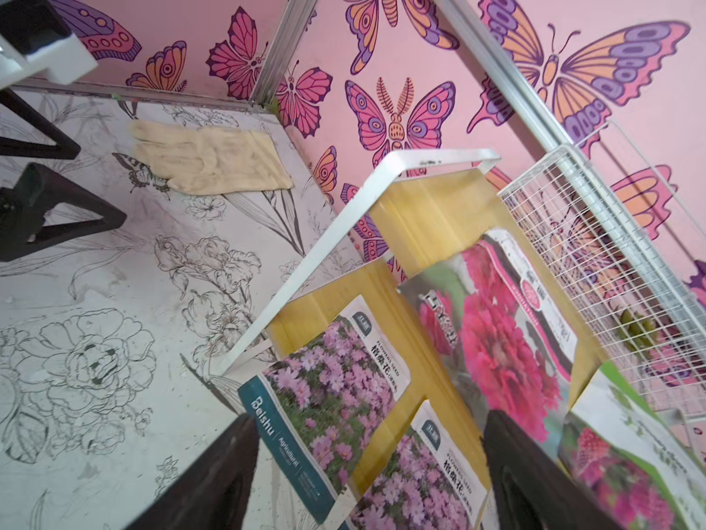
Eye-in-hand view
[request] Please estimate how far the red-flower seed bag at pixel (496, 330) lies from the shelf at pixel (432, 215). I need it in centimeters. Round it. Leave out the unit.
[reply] 8
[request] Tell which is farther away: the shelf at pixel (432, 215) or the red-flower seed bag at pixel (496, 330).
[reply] shelf
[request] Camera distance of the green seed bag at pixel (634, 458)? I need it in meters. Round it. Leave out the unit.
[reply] 0.17
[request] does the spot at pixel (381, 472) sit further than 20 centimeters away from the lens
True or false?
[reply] True.
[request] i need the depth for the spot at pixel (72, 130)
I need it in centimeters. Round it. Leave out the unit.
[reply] 43
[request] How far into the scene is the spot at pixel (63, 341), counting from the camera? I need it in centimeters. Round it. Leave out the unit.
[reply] 33
